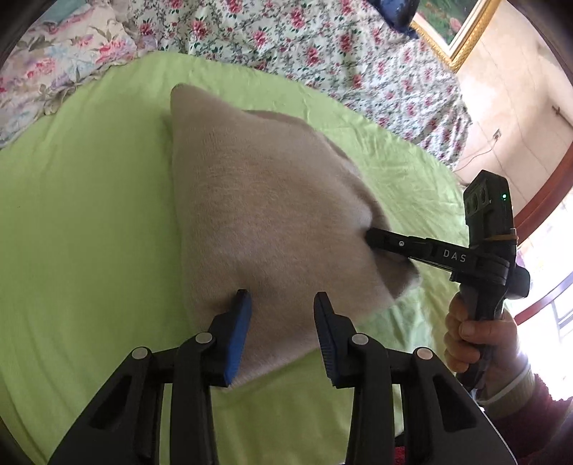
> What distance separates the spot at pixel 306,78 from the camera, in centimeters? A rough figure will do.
The spot at pixel 306,78 sits about 47 cm away.
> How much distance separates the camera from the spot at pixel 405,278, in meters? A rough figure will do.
Roughly 0.20 m.
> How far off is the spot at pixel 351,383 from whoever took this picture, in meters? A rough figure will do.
Its depth is about 0.06 m.
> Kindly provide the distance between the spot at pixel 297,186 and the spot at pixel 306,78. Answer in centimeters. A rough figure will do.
About 50 cm.
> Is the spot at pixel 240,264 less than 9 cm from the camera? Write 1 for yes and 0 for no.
0
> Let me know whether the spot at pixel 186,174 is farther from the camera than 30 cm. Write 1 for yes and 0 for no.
0
